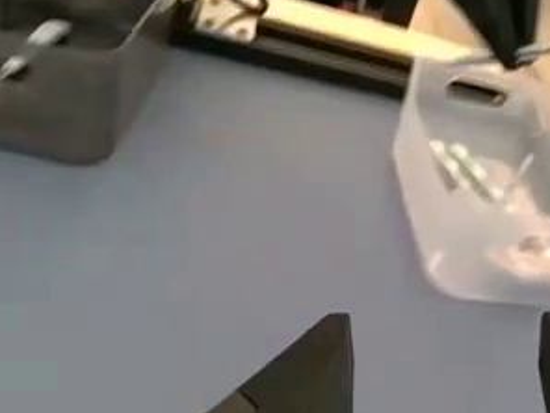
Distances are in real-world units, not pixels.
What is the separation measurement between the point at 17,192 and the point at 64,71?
0.252 ft

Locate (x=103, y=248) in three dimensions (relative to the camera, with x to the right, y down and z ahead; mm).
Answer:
(-94, 24, 363)

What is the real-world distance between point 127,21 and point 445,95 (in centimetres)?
27.4

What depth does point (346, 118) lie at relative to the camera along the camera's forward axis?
53.5 centimetres

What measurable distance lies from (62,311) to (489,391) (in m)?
0.234

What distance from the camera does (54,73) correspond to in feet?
1.202

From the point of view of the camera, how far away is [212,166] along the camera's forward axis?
44.3 cm

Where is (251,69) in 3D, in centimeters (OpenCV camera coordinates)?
(-1.8, -12.1, 56.4)

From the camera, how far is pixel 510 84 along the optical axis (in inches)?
19.46

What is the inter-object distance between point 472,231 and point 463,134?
0.592ft

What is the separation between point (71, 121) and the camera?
390mm

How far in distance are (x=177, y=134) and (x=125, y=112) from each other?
4.8cm

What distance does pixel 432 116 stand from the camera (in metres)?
0.495

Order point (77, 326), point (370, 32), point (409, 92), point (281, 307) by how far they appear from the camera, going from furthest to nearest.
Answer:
point (370, 32) > point (409, 92) > point (281, 307) > point (77, 326)

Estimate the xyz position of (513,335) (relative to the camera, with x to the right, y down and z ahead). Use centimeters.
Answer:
(15.3, 8.3, 36.8)

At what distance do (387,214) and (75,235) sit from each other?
0.206 m

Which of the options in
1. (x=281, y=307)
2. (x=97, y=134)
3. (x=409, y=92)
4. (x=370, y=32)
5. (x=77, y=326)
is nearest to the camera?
(x=77, y=326)

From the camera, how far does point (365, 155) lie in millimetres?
496

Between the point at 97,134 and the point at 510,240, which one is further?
the point at 97,134

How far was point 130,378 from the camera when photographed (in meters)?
0.300

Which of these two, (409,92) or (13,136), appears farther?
(409,92)

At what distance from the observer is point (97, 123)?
39.0 cm

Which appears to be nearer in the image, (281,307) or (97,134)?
(281,307)
